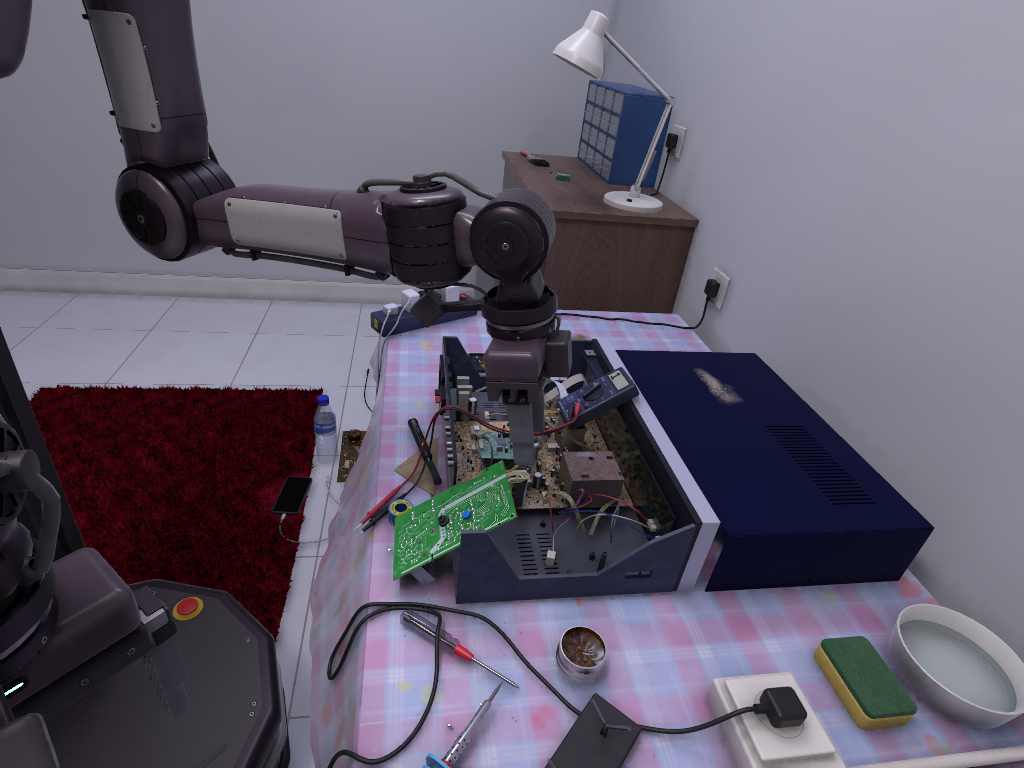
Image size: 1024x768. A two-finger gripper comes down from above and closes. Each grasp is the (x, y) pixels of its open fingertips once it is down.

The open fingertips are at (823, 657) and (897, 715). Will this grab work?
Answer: No

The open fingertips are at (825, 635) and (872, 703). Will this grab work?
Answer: No

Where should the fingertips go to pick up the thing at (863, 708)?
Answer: [[842, 711], [913, 721]]

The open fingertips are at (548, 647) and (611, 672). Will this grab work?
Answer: Yes

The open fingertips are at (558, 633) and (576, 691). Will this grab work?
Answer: Yes

